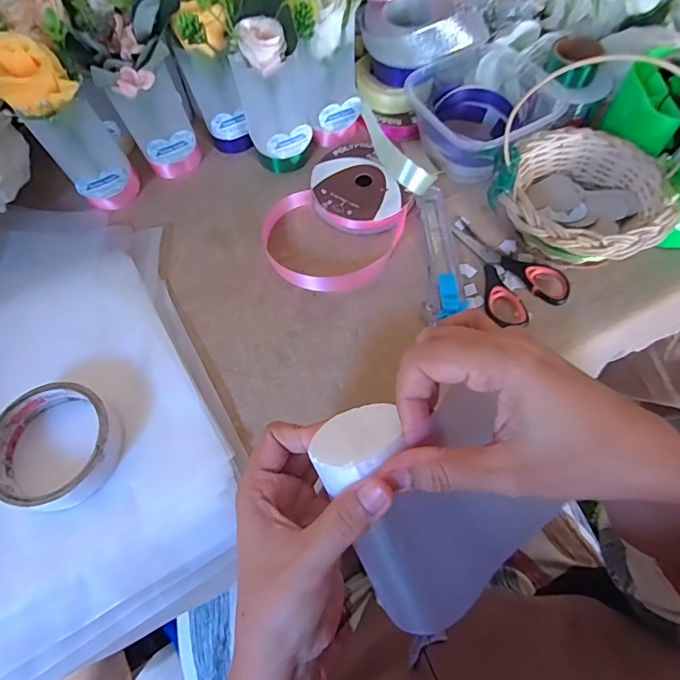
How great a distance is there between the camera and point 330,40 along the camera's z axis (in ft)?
1.260

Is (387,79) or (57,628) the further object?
(387,79)

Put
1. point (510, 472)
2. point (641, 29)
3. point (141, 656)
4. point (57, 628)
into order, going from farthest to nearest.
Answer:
point (141, 656), point (641, 29), point (57, 628), point (510, 472)

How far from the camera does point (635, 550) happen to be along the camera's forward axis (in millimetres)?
286

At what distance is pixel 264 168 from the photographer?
0.475m

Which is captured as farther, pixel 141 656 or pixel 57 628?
pixel 141 656

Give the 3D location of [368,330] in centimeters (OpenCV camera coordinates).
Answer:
(2.3, -0.8, 38.7)

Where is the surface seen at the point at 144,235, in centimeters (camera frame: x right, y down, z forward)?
(-18.3, -9.8, 43.8)

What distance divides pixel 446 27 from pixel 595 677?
48.4 cm

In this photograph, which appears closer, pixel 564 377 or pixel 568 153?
pixel 564 377

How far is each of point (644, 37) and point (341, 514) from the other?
19.57 inches

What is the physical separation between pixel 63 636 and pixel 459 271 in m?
0.382

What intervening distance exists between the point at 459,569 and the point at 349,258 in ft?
0.844

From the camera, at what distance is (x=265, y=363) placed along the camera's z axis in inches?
14.97

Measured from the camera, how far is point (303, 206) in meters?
0.444

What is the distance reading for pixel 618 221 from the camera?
38.6 centimetres

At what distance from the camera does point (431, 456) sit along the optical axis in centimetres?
21.2

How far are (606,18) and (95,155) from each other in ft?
1.687

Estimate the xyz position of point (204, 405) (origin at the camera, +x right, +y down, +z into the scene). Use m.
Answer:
(-0.103, 0.049, 0.360)

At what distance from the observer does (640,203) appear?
1.281ft

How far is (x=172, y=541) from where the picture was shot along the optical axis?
12.47 inches

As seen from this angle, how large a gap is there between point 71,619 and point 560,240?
1.386 feet

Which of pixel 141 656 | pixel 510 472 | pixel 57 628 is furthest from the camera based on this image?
pixel 141 656
